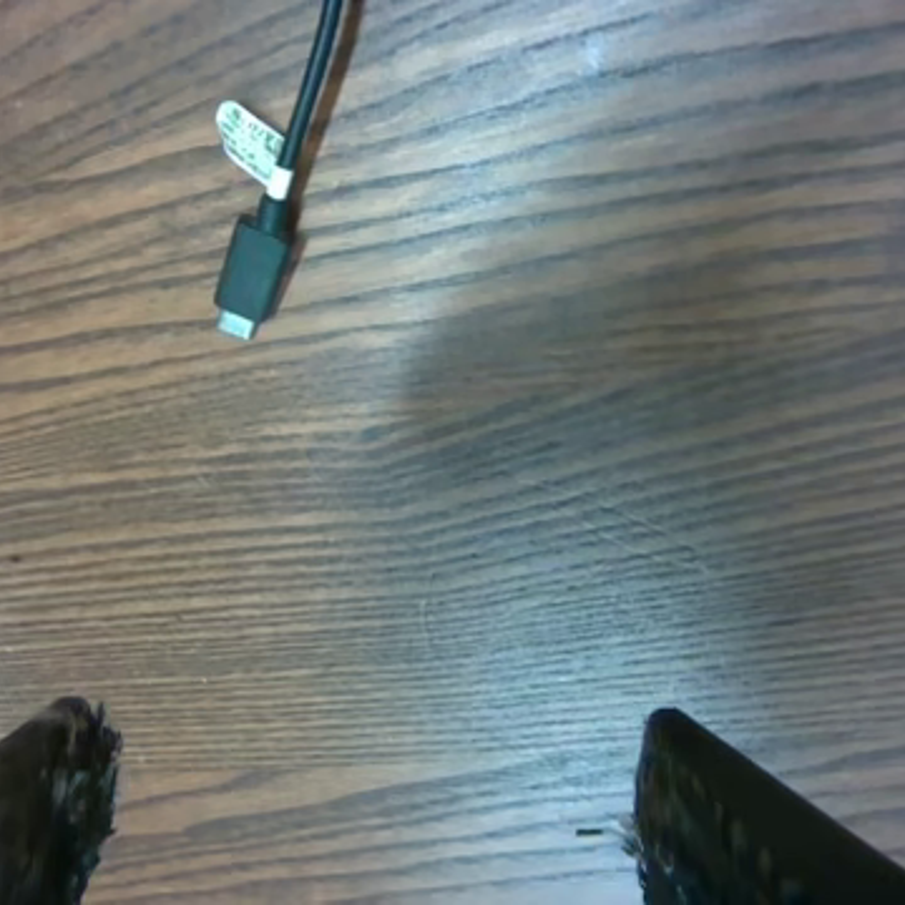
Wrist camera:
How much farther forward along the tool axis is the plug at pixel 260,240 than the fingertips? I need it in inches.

Approximately 3.9 inches.

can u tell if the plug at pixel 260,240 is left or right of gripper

The plug at pixel 260,240? left.

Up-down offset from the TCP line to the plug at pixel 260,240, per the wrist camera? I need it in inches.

Move 1.6 inches up.

